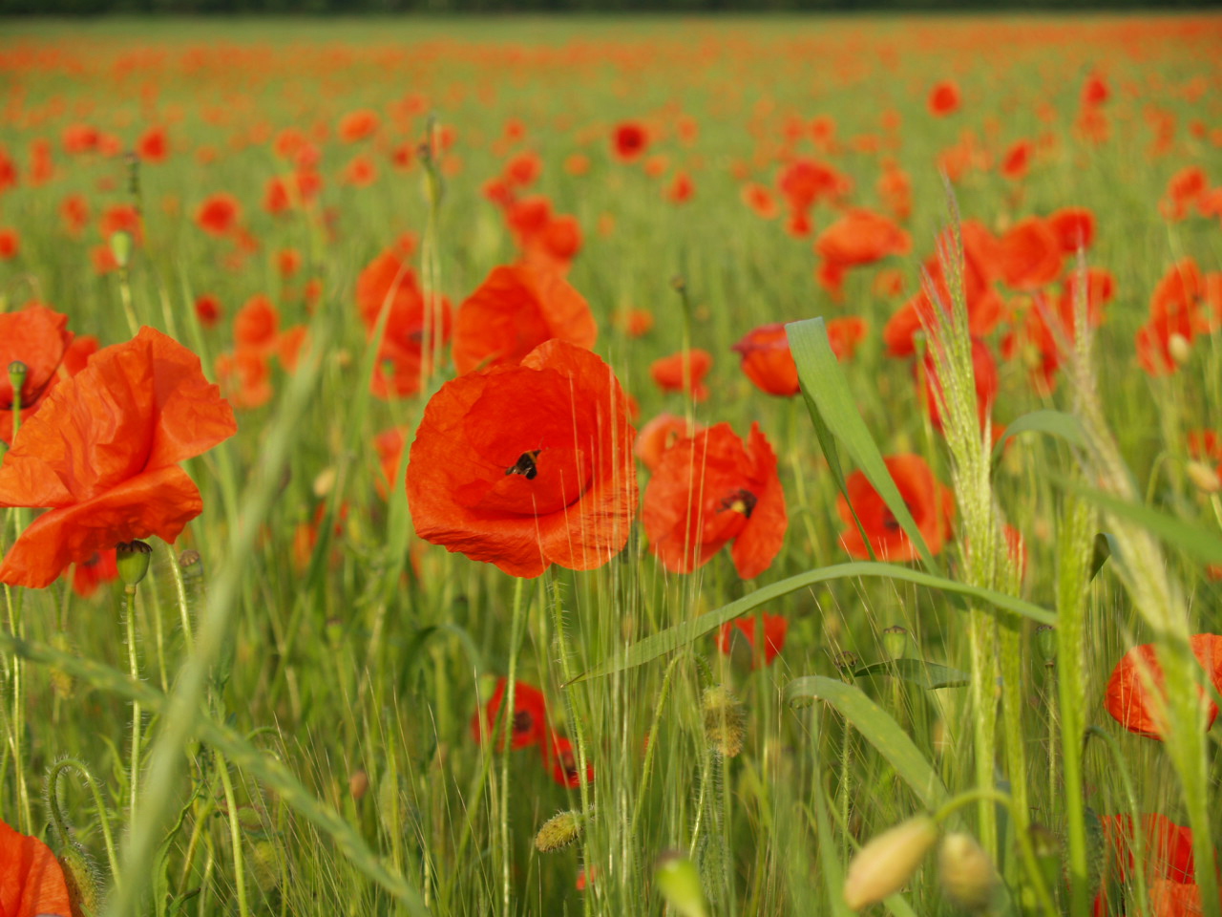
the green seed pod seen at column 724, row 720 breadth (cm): 1.2
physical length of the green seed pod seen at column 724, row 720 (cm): 2.1
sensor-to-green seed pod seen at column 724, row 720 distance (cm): 40.1
